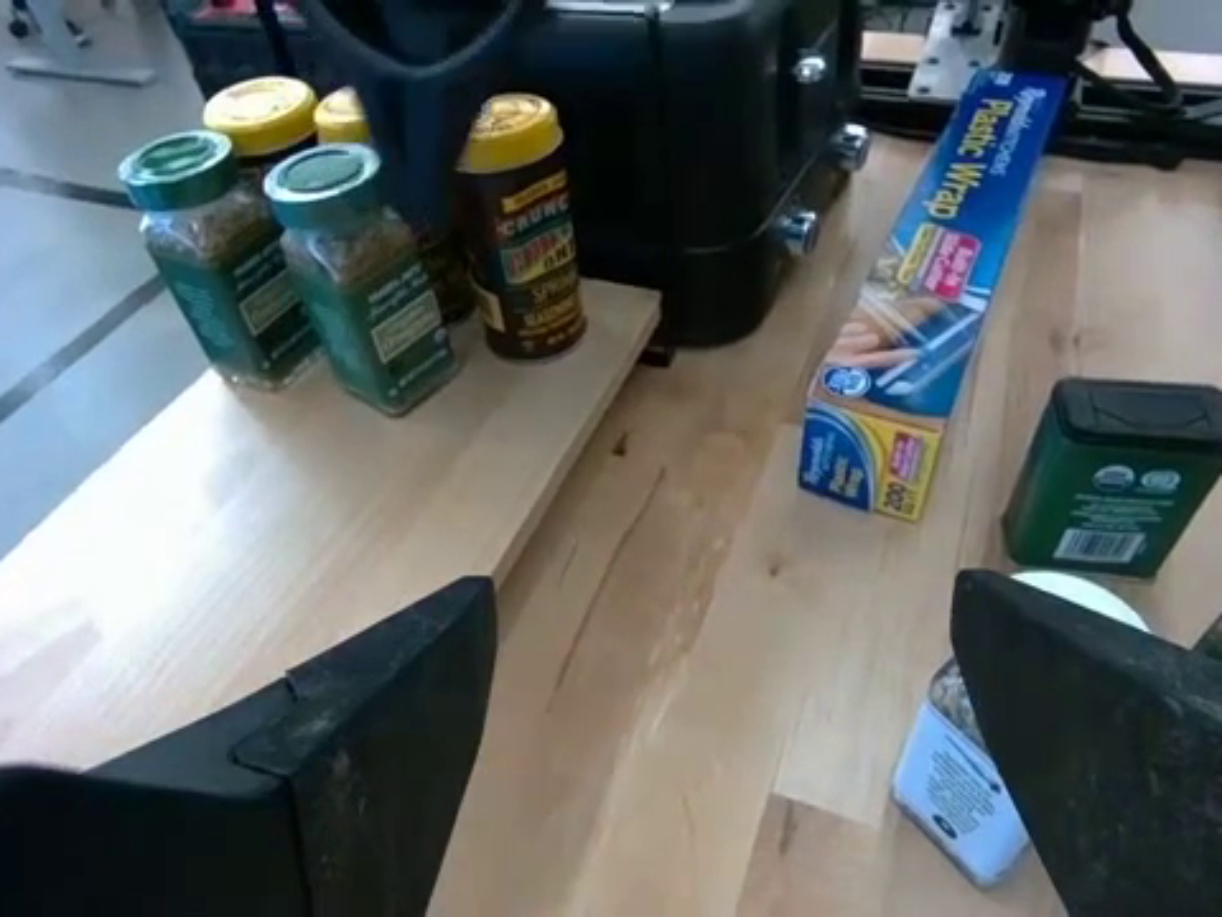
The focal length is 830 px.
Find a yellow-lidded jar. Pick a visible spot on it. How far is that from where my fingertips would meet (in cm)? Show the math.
Where the fingertips would meet: pixel (716, 609), depth ≈ 11.0 cm
Yellow-lidded jar: pixel (263, 105), depth ≈ 35.6 cm
Ahead = object depth − fingertip depth = 35.6 − 11.0 = 24.6 cm
Right of the fingertips ≈ -17.4 cm
Down from the fingertips ≈ -17.5 cm
Distance = √(ahead² + right² + down²) = √(24.6² + (-17.4)² + (-17.5)²) = 34.8 cm
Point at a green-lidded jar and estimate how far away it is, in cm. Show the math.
Location: (207, 217)
Edges: (163, 139), (285, 383)
Apparent size = √((285 − 163)² + (383 − 139)²) = 273 px
True size ≈ 11.3 cm
Depth = focal length × true size ÷ apparent size = 830 × 11.3 ÷ 273 = 34.4 cm
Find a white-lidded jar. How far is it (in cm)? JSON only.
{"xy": [953, 798], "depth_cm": 25.1}
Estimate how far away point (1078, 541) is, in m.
0.328
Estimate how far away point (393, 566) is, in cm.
31.7
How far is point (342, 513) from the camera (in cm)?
33.7
